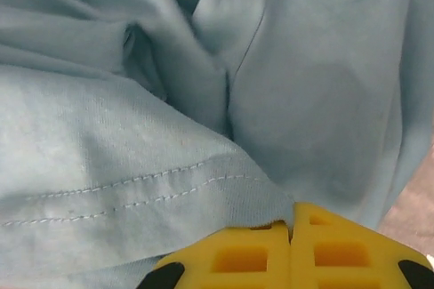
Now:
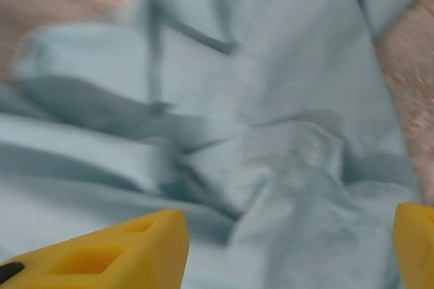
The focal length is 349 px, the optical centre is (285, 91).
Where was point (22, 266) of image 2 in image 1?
on the gripper
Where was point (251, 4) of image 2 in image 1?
out of view
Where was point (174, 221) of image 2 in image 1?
on the gripper
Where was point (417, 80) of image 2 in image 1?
out of view
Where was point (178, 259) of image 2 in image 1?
on the gripper
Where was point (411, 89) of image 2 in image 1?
out of view
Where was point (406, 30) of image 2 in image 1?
out of view
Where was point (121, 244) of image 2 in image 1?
on the gripper
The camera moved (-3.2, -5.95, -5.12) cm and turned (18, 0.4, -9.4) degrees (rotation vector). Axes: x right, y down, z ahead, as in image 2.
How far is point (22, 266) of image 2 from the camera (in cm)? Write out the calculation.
Match in image 1: it moves with the camera, so can't triangulate
Estimated depth ≈ 6.5 cm
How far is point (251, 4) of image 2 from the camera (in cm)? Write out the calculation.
Match in image 1: out of view, so can't triangulate
Estimated depth ≈ 23.6 cm
